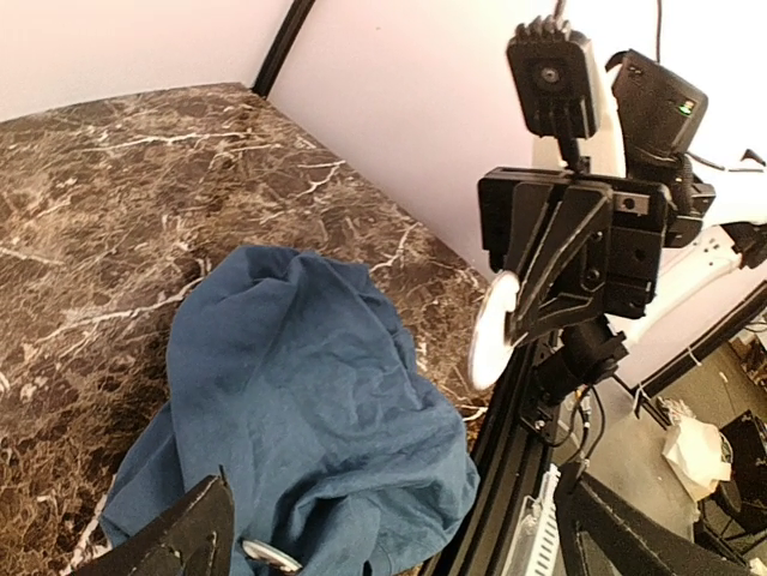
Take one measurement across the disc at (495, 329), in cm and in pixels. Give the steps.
Real span ≈ 4.2 cm
Endpoints: (483, 389), (507, 271)
Apparent span = √((507 − 483)² + (389 − 271)²) = 120 px
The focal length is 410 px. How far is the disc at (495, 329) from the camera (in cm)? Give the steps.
Depth = focal length × real span ÷ apparent span = 410 × 4.2 ÷ 120 = 14.3 cm
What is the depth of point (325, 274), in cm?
38.0
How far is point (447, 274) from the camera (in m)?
0.64
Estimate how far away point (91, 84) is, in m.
0.45
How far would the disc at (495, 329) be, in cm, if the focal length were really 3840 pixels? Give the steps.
Depth = focal length × real span ÷ apparent span = 3840 × 4.2 ÷ 120 = 134.4 cm
